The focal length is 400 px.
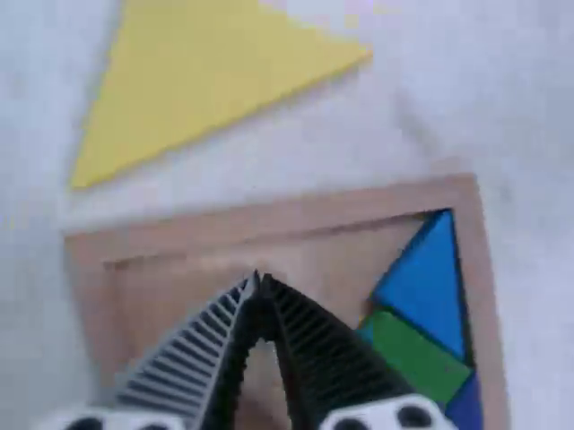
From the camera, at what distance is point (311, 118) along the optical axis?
0.407 feet

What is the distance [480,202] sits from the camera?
12.4cm

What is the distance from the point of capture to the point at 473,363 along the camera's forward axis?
4.99 inches

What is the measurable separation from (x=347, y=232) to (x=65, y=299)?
0.281ft

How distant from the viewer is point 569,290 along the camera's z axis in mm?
137

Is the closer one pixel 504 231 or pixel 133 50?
pixel 133 50

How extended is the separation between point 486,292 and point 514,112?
59 mm

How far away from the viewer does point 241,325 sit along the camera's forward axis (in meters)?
0.10

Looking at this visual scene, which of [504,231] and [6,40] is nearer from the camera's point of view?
[6,40]

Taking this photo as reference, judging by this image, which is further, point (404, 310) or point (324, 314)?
point (404, 310)

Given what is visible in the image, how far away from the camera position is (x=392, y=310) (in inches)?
4.83

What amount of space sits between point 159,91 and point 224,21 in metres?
0.03

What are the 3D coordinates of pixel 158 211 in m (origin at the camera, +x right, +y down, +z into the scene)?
(-0.038, -0.001, 0.120)

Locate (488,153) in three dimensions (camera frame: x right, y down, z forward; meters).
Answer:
(0.065, -0.020, 0.131)

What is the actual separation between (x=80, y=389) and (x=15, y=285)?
0.04 metres

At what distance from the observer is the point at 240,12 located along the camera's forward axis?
0.11 m

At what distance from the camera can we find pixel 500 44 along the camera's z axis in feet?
0.43

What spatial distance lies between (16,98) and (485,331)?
15.4 centimetres

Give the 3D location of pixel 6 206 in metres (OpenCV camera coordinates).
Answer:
(-0.080, -0.002, 0.115)

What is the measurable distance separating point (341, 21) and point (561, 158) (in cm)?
8.5

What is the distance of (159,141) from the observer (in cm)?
11.1
